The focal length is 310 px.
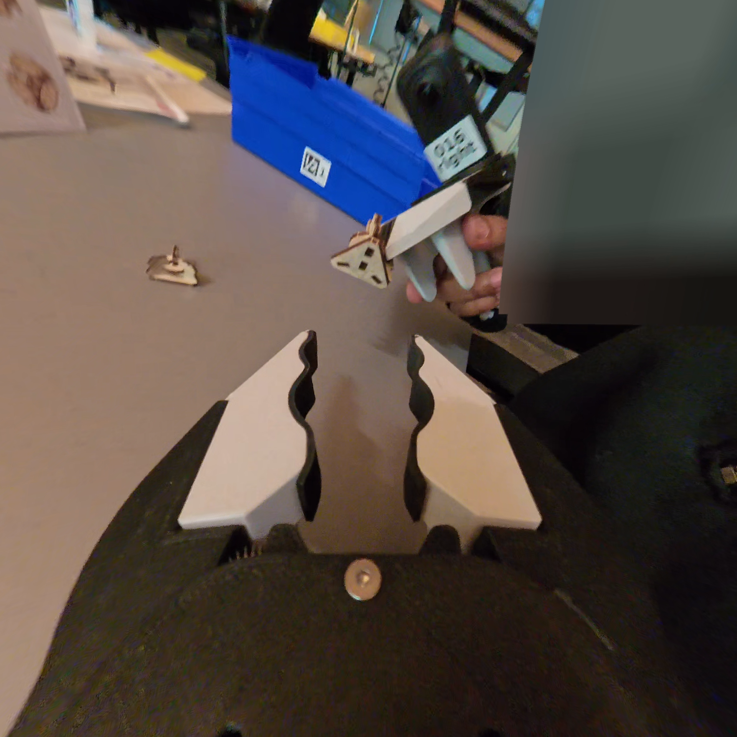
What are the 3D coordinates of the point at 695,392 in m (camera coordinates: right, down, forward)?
(0.202, 0.015, 0.190)

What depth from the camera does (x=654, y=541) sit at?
0.535ft

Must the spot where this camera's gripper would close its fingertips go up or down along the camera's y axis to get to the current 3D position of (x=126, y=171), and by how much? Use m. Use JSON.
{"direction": "up", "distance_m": 0.171}

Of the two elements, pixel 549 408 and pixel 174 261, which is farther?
pixel 549 408

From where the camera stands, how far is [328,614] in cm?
4.6

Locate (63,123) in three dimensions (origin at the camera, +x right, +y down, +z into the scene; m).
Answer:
(-0.283, -0.228, 0.287)

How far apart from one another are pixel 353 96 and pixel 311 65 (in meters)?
0.083

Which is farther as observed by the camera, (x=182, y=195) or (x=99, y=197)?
(x=182, y=195)

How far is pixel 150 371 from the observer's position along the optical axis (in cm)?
17.9

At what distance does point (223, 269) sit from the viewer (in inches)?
10.26

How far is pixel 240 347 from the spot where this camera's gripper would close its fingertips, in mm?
111

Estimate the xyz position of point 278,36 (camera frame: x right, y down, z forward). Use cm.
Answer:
(-51.7, -189.9, 176.9)

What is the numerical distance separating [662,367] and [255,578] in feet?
0.914

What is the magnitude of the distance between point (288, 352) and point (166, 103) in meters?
0.507

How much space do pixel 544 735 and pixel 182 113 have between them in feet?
1.919

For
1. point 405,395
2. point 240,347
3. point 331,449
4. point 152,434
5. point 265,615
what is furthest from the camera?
point 405,395

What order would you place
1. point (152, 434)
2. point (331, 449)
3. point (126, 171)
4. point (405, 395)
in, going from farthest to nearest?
point (126, 171)
point (405, 395)
point (331, 449)
point (152, 434)

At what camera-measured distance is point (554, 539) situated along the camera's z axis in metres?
0.060

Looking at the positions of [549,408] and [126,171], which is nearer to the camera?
[549,408]

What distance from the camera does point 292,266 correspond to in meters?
0.305

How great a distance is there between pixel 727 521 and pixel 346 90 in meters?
0.684

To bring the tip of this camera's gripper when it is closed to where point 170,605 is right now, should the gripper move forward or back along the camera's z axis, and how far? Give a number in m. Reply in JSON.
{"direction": "back", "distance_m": 0.105}

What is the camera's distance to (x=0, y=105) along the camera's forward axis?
249 millimetres

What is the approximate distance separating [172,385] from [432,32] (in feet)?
6.385

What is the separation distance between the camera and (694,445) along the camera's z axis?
6.87 inches

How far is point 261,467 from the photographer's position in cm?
7.3

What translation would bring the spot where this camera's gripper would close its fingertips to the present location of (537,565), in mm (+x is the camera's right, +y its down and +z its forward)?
(30, 50, -97)
